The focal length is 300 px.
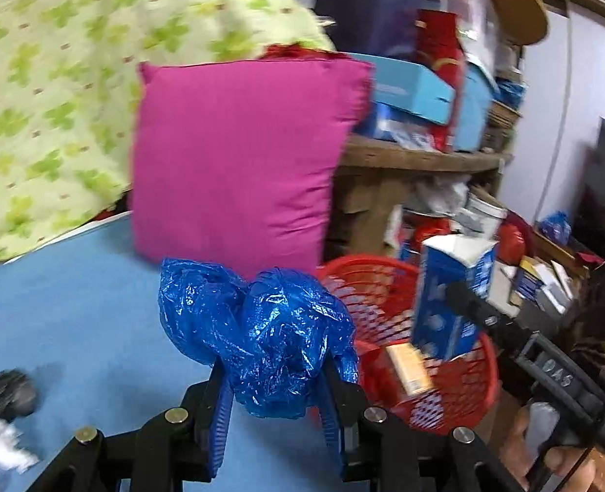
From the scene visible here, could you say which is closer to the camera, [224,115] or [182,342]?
[182,342]

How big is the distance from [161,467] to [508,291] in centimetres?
194.0

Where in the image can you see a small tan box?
(408, 367)

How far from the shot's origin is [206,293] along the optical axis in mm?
118

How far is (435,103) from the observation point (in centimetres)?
57.2

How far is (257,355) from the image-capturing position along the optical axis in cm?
10.1

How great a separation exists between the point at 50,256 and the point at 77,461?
70.2cm

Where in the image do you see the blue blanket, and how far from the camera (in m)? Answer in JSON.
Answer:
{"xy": [42, 318], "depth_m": 0.358}

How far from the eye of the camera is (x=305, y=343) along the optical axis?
0.346 feet

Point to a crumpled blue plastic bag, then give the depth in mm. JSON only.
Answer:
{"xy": [262, 333], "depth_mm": 104}

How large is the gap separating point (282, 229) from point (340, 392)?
0.316m

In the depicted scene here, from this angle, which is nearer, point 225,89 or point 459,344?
point 459,344

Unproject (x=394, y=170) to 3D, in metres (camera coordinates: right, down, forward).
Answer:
(0.198, -0.164, 0.609)

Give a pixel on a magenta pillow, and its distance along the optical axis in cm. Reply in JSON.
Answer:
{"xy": [238, 162], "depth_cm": 37.1}

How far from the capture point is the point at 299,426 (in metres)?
0.311

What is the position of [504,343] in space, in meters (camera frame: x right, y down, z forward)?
(0.115, 0.050, 0.134)

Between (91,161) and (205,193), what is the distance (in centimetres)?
63.0

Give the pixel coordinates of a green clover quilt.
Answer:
[3, 108]

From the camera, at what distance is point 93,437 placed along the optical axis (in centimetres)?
5.2

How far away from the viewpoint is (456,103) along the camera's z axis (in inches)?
25.90

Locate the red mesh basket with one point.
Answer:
[462, 387]

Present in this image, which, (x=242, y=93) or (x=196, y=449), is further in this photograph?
(x=242, y=93)

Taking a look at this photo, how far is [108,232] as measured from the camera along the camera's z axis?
627mm
